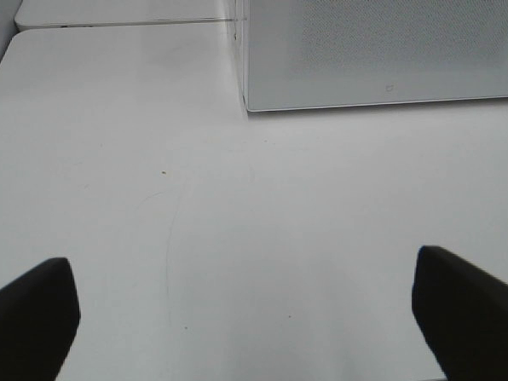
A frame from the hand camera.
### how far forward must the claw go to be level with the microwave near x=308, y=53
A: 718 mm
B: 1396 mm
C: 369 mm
C

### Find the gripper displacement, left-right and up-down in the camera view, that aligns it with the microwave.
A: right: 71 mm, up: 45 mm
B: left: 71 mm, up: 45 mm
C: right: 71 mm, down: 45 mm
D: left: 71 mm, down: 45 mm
A

